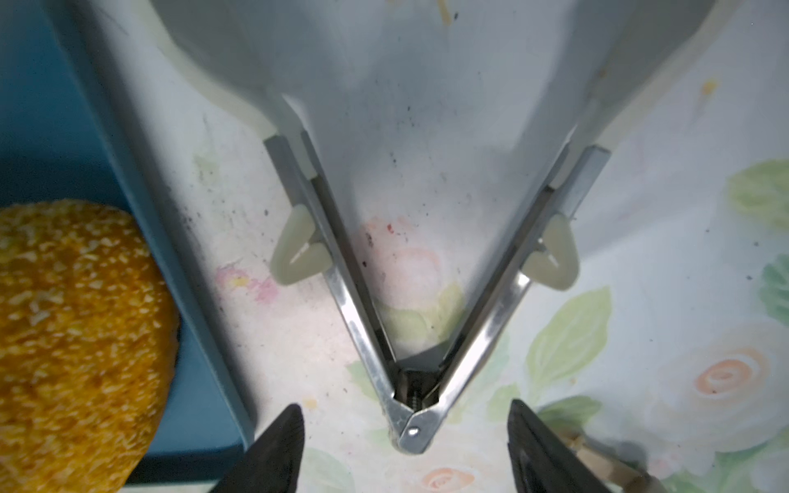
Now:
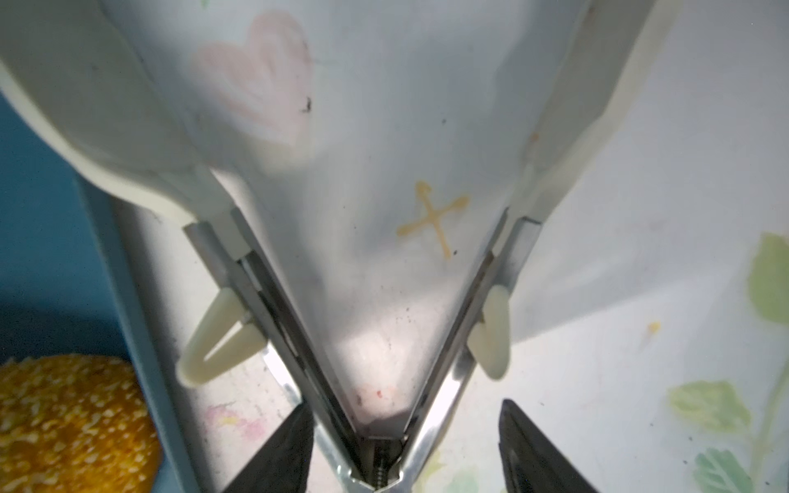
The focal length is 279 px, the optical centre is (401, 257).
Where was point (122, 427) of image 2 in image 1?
[124, 260]
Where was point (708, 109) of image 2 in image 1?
out of view
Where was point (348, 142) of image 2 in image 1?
out of view
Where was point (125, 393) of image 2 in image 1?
[122, 228]
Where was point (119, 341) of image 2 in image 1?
[112, 190]
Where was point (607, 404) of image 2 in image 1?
[652, 208]
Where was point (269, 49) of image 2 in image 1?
out of view
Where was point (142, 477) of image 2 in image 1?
[156, 324]
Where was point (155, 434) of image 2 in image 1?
[164, 284]
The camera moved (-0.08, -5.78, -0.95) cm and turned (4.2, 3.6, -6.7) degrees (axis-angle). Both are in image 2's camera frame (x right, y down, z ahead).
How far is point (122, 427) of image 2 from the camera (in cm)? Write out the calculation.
Match in image 1: (124, 260)
Lens distortion: small, but non-square pixels can throw off triangulation
Depth by eye ≈ 9.4 cm
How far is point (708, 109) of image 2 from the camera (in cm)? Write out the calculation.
Match in image 1: out of view, so can't triangulate
Depth by eye ≈ 8.4 cm
